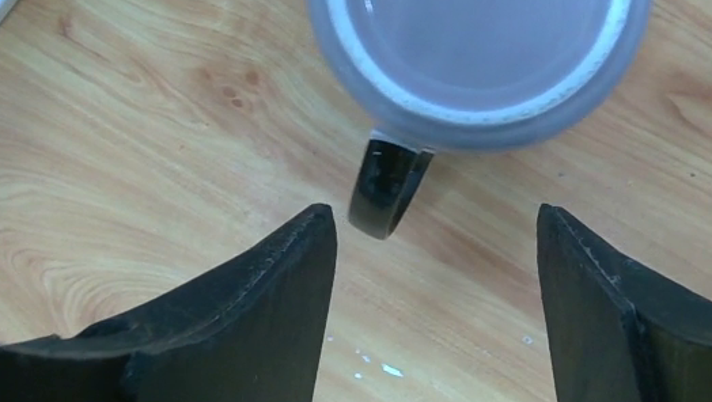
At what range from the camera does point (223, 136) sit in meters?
0.23

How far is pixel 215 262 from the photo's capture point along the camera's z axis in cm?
24.1

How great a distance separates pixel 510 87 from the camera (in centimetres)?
12.7

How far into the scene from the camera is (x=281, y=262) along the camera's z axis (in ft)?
0.34

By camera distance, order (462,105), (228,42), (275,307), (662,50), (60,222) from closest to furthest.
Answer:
(275,307) → (462,105) → (662,50) → (228,42) → (60,222)

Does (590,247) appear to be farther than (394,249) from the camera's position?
No

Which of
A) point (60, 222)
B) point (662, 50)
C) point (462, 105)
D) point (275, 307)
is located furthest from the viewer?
point (60, 222)

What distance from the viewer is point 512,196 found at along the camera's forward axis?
215 millimetres

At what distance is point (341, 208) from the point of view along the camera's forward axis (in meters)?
0.23

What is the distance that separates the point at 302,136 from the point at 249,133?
0.02 m

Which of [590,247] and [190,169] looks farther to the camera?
[190,169]

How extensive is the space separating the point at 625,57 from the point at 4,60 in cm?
23.5

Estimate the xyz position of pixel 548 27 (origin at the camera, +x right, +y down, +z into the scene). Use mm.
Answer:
(43, -39, 124)

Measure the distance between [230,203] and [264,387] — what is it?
5.85 inches

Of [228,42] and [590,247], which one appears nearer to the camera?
[590,247]

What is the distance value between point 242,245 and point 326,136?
54mm

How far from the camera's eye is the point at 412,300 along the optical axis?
0.748ft

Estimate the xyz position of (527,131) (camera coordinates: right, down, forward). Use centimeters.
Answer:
(4.0, -1.6, 13.0)

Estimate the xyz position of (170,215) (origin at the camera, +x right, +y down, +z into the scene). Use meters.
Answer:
(-0.072, 0.005, 0.242)

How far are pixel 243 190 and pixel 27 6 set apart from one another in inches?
4.44

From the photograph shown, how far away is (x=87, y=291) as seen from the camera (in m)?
0.25

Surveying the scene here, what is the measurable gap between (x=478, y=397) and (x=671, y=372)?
0.585 ft

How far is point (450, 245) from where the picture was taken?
222mm
